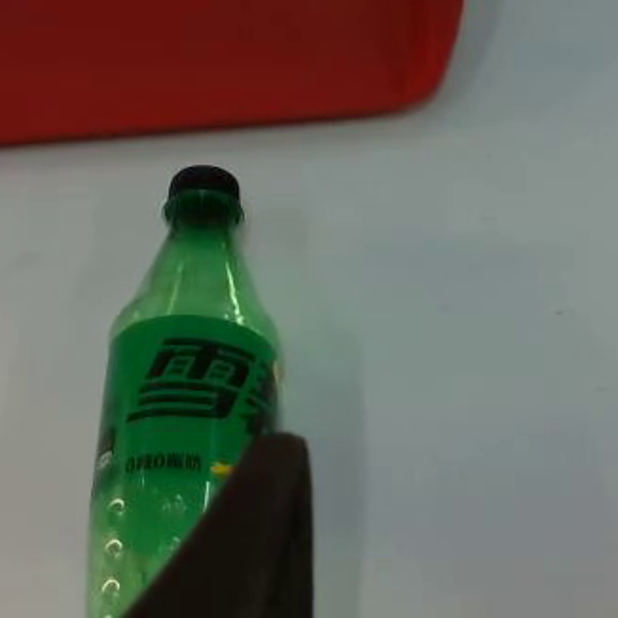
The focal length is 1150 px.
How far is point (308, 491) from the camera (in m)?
0.106
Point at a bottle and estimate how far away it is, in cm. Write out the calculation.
Position in the image: (192, 376)
Edges: (104, 386), (275, 406)
Span in pixels = sqrt((275 - 104)^2 + (406 - 386)^2) = 172 px
True span: about 5.8 cm
Depth = focal length * true span / span in pixels = 1150 * 5.8 / 172 = 38.8 cm
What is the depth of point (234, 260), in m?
0.437
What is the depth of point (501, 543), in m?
0.398
